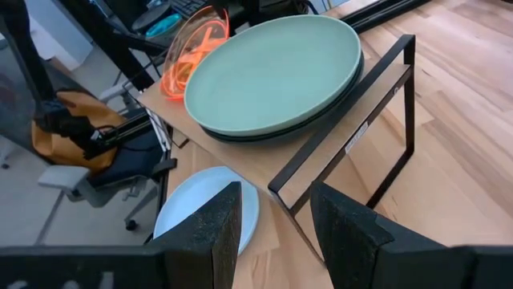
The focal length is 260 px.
If the end effector travels 9 centimetres straight along where it's pointed, does it stop short of the black plate @ 276,133? (Y/N) Y
